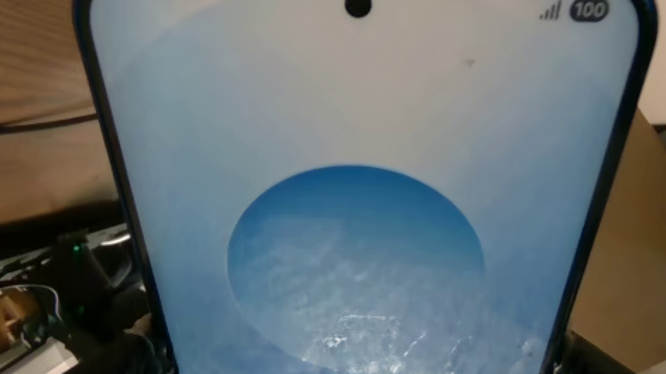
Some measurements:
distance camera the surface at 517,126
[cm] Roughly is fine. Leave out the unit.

7

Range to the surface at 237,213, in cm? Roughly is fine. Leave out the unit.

8

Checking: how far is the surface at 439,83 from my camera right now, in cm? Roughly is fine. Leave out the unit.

7

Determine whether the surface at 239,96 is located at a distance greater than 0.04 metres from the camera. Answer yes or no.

yes

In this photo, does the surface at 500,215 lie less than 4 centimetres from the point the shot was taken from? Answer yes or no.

no

